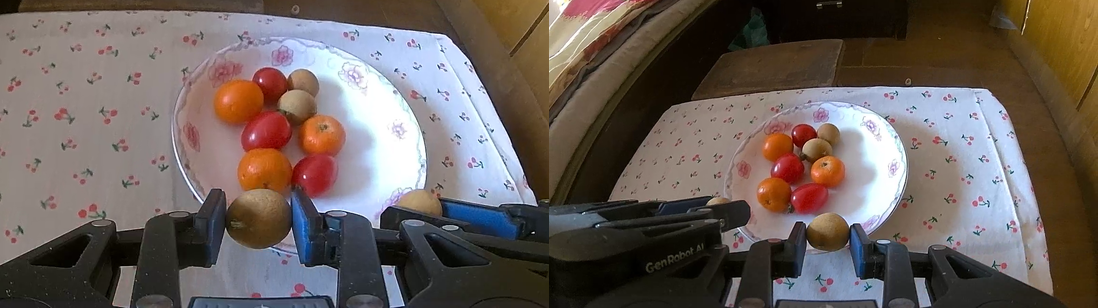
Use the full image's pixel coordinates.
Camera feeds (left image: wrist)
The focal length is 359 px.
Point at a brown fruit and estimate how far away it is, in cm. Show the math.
Position in the image: (258, 219)
Edges: (259, 189), (259, 249)
Apparent size = 249 - 189 = 60 px
Actual size: about 2.5 cm
Depth = focal length * actual size / apparent size = 359 * 2.5 / 60 = 15.0 cm
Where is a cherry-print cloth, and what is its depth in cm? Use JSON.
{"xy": [48, 128], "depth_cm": 24.3}
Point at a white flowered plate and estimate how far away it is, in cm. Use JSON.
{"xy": [382, 128], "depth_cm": 28.3}
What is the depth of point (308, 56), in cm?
30.7
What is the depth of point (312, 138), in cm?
25.2
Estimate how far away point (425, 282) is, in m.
0.069
